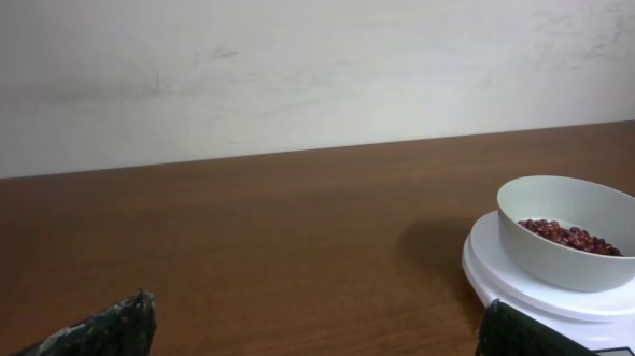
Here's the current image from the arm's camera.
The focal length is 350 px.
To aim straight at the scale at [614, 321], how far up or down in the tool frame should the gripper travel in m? down: 0.127 m
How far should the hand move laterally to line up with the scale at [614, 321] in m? right: 0.219 m
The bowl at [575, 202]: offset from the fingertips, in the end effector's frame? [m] right: 0.241 m, then down: 0.080 m, then forward: 0.224 m
